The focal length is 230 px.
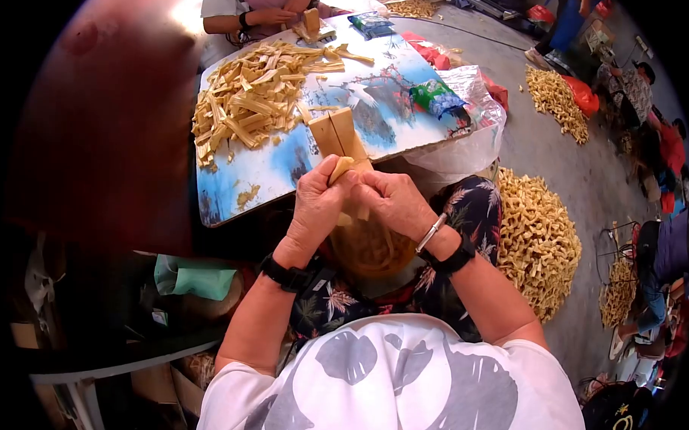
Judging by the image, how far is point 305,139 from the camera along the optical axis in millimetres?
426

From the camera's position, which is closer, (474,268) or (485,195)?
(474,268)

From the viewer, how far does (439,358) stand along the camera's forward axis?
8.26 inches

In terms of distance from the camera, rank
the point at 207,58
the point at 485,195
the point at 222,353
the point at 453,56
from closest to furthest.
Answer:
the point at 222,353 → the point at 485,195 → the point at 453,56 → the point at 207,58

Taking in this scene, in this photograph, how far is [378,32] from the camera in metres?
0.50

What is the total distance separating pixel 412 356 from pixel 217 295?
2.187 ft

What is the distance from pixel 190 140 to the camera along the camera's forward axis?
0.44 metres

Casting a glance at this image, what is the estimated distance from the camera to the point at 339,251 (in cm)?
62.9

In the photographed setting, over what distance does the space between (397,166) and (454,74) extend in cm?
35.6

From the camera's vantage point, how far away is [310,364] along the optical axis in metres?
0.23

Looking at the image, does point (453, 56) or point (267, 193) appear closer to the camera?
point (267, 193)

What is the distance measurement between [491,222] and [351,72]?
0.44 m

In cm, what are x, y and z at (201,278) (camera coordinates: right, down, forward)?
(-43.5, 18.3, 59.0)

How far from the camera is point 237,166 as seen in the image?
430 mm

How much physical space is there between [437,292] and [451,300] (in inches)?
1.30

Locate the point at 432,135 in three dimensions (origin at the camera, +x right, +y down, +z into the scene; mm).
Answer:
(166, -155, 403)

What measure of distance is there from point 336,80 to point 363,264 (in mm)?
476

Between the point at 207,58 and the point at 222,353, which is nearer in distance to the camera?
the point at 222,353

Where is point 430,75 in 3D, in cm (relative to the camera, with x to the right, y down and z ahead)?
(19.6, -33.2, 44.7)

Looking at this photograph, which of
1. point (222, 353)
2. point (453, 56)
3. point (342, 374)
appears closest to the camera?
point (342, 374)

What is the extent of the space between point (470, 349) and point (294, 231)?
0.859 ft

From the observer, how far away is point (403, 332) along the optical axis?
30.0 centimetres

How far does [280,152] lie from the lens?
42.4cm
